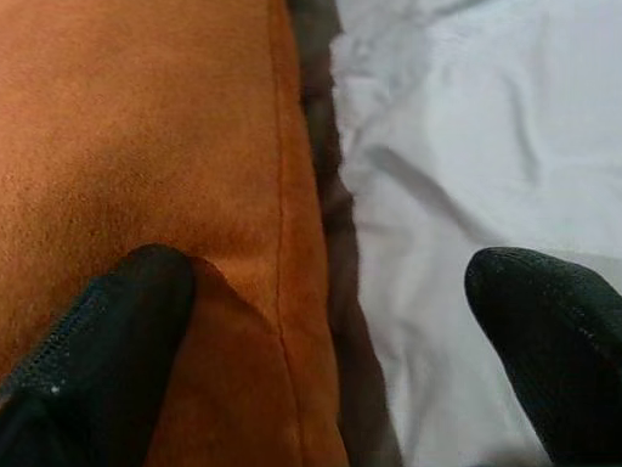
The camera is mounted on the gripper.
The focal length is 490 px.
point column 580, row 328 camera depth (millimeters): 69
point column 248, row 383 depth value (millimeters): 101
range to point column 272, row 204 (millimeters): 126
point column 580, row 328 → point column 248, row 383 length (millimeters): 62
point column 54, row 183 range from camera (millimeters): 109
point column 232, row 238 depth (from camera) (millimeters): 115
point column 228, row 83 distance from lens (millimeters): 148
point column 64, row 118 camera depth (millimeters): 121
